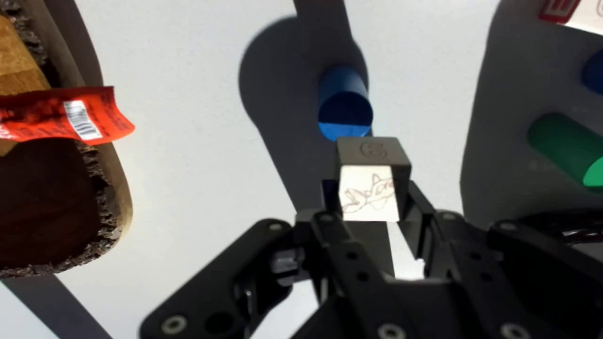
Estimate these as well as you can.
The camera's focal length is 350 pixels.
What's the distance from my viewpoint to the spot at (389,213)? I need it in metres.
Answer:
~0.155m
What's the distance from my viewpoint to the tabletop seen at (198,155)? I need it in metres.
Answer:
~0.265m
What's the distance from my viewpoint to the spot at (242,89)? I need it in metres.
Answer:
~0.238m
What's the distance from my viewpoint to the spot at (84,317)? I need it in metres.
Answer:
~0.369m
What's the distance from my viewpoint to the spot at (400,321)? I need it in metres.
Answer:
~0.071m
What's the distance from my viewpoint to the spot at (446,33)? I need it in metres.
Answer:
~0.216m
